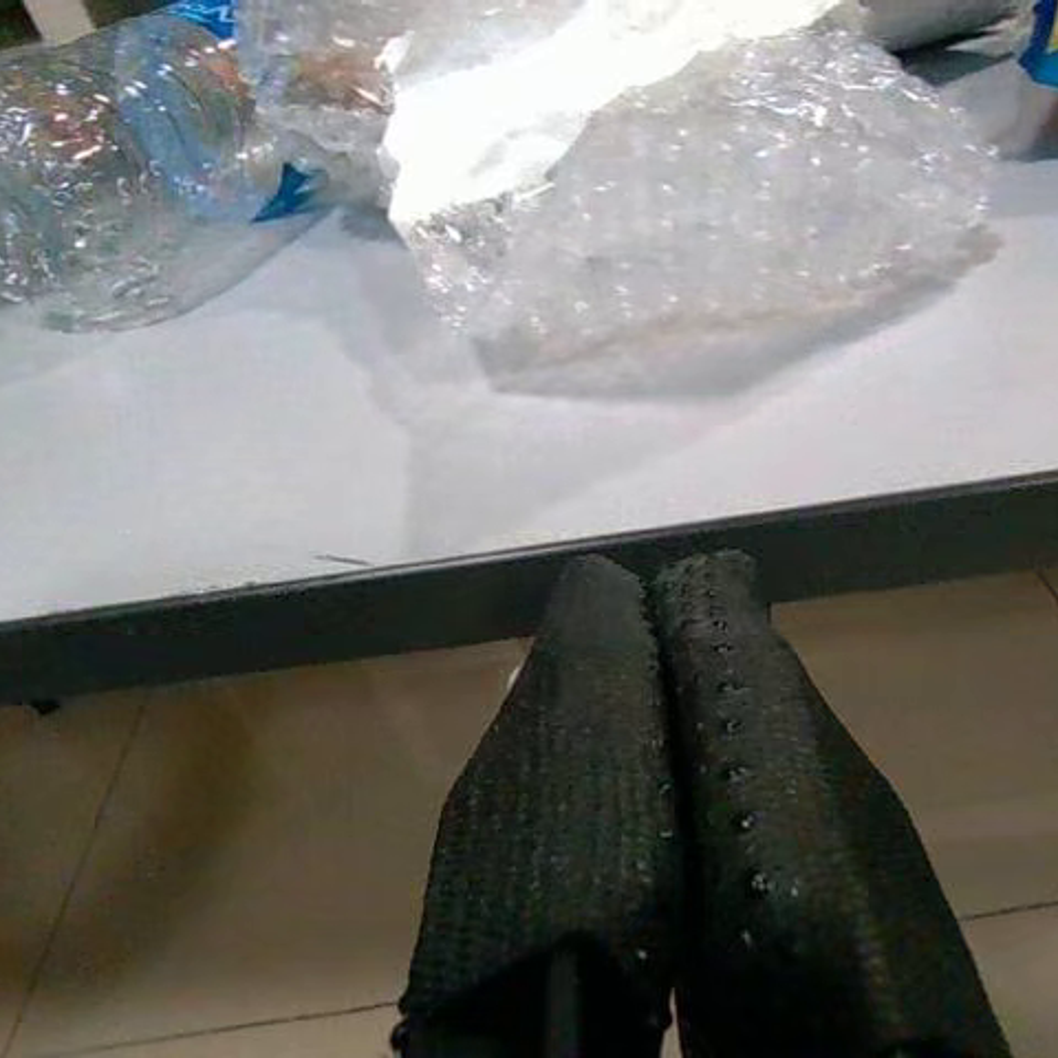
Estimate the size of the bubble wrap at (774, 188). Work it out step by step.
Actual span ≈ 10.7 cm
Opposite edges: (459, 323), (956, 112)
Apparent span = √((956 − 459)² + (323 − 112)²) = 540 px
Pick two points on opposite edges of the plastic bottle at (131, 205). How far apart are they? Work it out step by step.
Actual span ≈ 6.7 cm
Opposite edges: (50, 50), (186, 309)
Apparent span = √((186 − 50)² + (309 − 50)²) = 293 px
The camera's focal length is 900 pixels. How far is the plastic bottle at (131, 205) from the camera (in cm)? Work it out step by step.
Distance = focal length × actual span / apparent span = 900 × 6.7 / 293 = 20.6 cm
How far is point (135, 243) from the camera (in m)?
0.21
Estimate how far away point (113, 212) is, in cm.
20.5
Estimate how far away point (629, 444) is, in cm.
15.6
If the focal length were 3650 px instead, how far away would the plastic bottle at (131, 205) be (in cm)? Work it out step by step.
Distance = focal length × actual span / apparent span = 3650 × 6.7 / 293 = 83.5 cm
